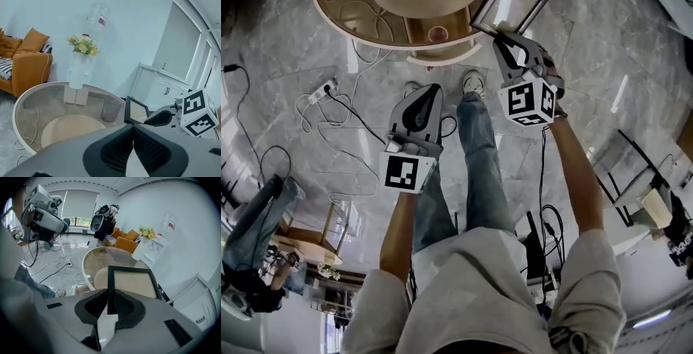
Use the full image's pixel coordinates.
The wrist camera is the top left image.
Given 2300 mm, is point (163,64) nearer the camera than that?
Yes.
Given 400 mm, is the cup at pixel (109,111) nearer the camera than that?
No.
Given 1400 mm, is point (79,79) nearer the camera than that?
Yes.
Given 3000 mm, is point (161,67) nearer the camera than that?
Yes.
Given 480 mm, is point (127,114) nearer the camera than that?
Yes.
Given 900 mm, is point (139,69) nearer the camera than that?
No.
